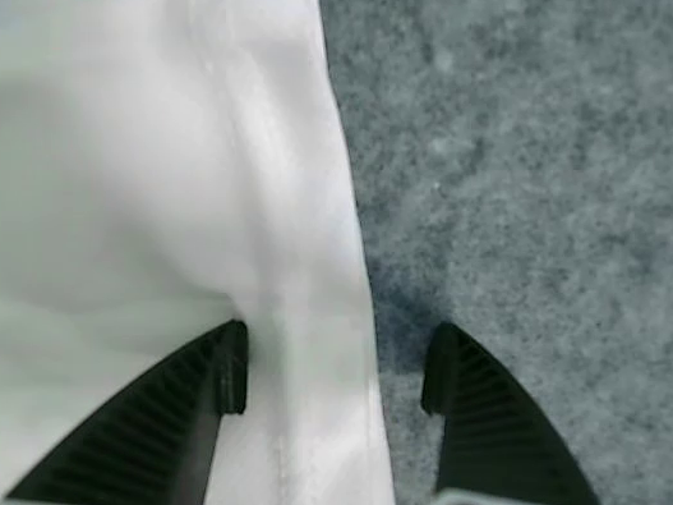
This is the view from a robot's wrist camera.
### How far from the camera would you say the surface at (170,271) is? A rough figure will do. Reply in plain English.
It's roughly 126 millimetres from the lens.

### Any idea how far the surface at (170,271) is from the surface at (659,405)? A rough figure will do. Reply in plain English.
Roughly 111 millimetres in a straight line.

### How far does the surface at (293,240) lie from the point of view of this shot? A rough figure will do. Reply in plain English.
About 124 millimetres.

